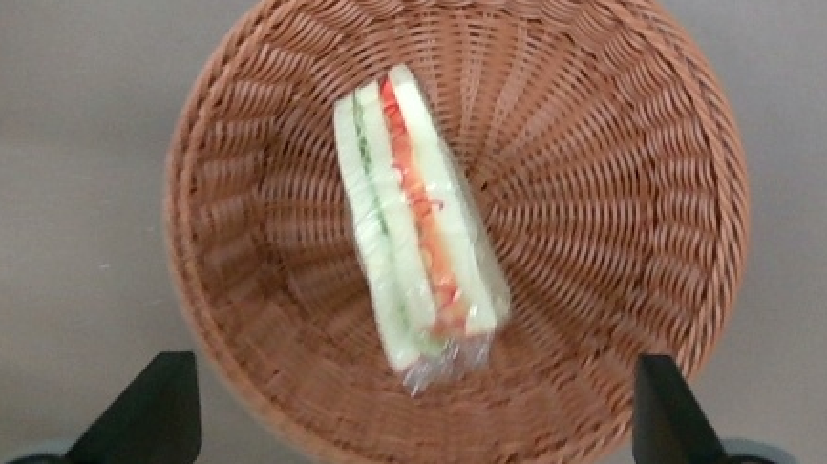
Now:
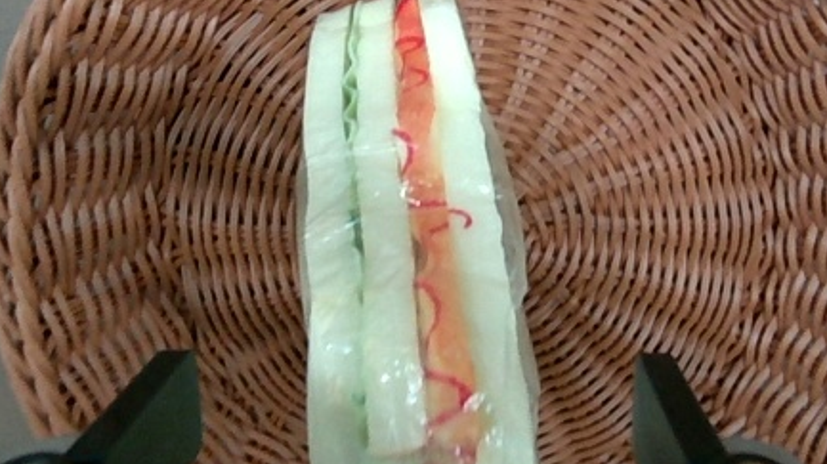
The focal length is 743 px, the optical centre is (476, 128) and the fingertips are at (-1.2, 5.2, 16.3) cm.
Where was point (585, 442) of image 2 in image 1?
[565, 328]
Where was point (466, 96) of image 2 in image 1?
[429, 134]
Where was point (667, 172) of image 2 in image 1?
[570, 148]
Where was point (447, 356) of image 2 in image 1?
[441, 277]
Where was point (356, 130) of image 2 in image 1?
[371, 169]
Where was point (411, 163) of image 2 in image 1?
[405, 181]
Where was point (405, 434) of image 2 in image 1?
[426, 318]
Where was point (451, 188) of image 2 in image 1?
[429, 189]
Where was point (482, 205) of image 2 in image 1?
[447, 195]
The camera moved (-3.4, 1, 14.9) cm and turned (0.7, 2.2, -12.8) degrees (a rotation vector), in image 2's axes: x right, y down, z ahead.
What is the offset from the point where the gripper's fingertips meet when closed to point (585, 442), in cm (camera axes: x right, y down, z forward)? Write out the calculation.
Match in image 1: (565, 328)
Lens distortion: small
With the camera's turn undone = (565, 328) rotated by (-0.7, -2.2, 12.8) degrees = (489, 349)
Disparity in x = 489 - 585 = -96 px
Pixels from centre = 489 - 476 = 13 px
Depth = (focal length * move right - pixels from centre * move ahead) / disparity = (743 * (-3.4) - 13 * 14.9) / (-96) = (-2526.2 - 193.7) / (-96) = -2719.9 / (-96) = 28.3 cm
Right of the camera = (x - centre x) * depth / focal length = (585 - 476) * 28.3 / 743 = 4.2 cm
Down from the camera = (y - centre y) * depth / focal length = (442 - 128) * 28.3 / 743 = 12.0 cm
From the fingertips = (right, down, depth) - fingertips = (4.2, 12.0, 28.3) - (-1.2, 5.2, 16.3) = (5.4, 6.8, 12.0) cm
If I closed now, would that point be between the fingertips? no
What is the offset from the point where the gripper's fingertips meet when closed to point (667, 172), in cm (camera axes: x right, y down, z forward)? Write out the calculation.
Match in image 1: (570, 148)
Lens distortion: small
With the camera's turn undone = (570, 148) rotated by (-0.7, -2.2, 12.8) degrees = (534, 174)
Disparity in x = 534 - 667 = -133 px
Pixels from centre = 534 - 476 = 58 px
Depth = (focal length * move right - pixels from centre * move ahead) / disparity = (743 * (-3.4) - 58 * 14.9) / (-133) = (-2526.2 - 864.2) / (-133) = -3390.4 / (-133) = 25.5 cm
Right of the camera = (x - centre x) * depth / focal length = (667 - 476) * 25.5 / 743 = 6.6 cm
Down from the camera = (y - centre y) * depth / focal length = (172 - 128) * 25.5 / 743 = 1.5 cm
From the fingertips = (right, down, depth) - fingertips = (6.6, 1.5, 25.5) - (-1.2, 5.2, 16.3) = (7.8, -3.7, 9.2) cm
If I closed now, would that point be between the fingertips? no
